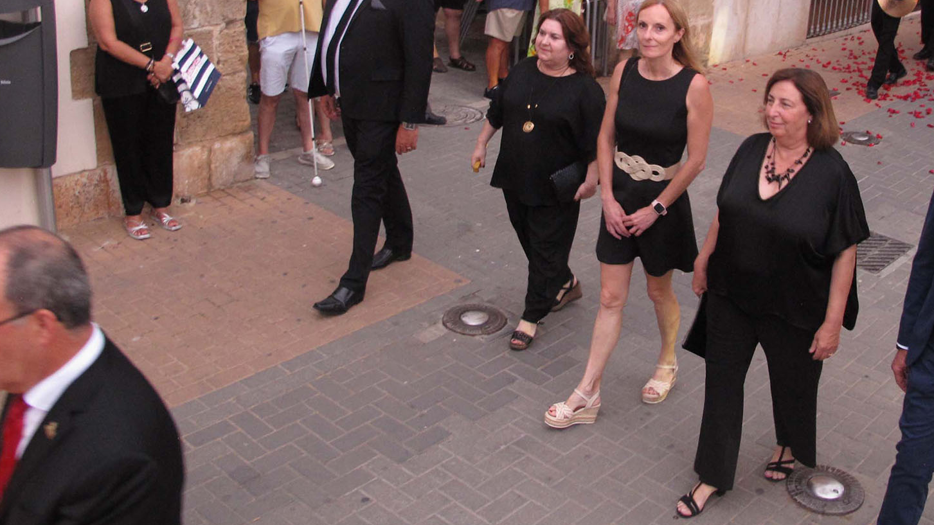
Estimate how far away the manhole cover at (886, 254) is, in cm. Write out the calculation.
Opposite edges: (858, 267), (898, 240)
Physical size ≈ 30.3 cm
Size in the image = √((898 - 858)² + (267 - 240)²) = 48 px
Focal length ≈ 1140 px
Distance = focal length × physical size / size in the image = 1140 × 30.3 / 48 = 719.6 cm
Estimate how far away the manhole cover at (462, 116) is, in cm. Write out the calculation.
Opposite edges: (433, 110), (485, 110)
Physical size ≈ 41.3 cm
Size in the image = 485 - 433 = 52 px
Distance = focal length × physical size / size in the image = 1140 × 41.3 / 52 = 905.4 cm
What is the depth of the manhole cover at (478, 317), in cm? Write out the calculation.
Opposite edges: (441, 319), (507, 319)
Physical size ≈ 33.4 cm
Size in the image = 507 - 441 = 66 px
Distance = focal length × physical size / size in the image = 1140 × 33.4 / 66 = 576.9 cm
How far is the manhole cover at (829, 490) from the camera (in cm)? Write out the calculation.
Opposite edges: (784, 481), (864, 497)
Physical size ≈ 32.5 cm
Size in the image = √((864 - 784)² + (497 - 481)²) = 82 px
Distance = focal length × physical size / size in the image = 1140 × 32.5 / 82 = 451.8 cm
